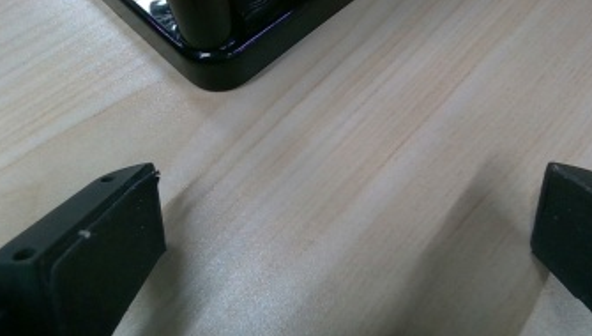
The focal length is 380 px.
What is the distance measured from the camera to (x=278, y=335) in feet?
0.294

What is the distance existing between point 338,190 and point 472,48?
0.067 metres

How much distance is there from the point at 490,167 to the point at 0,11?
0.168 meters

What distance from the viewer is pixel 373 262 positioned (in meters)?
0.096

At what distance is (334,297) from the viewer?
9.3cm

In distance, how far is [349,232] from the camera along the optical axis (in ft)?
0.324

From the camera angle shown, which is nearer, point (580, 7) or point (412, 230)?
point (412, 230)

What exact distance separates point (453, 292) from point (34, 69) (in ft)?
0.456

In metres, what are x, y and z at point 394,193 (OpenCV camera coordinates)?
(0.027, 0.007, 0.103)

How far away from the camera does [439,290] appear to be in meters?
0.093

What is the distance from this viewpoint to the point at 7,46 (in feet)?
0.416

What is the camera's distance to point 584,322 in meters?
0.088

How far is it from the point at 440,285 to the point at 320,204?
3.6cm

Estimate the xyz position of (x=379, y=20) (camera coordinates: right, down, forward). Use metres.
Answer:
(0.028, -0.050, 0.127)

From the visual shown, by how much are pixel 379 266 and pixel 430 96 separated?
5.4 centimetres

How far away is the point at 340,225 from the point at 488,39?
0.267ft

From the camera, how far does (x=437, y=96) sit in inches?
4.51

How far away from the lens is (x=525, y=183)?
10.3 centimetres

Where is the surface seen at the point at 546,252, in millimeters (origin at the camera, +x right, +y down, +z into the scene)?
(54, 18, 81)

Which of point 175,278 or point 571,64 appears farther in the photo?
point 571,64

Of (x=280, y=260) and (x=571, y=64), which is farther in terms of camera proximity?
(x=571, y=64)
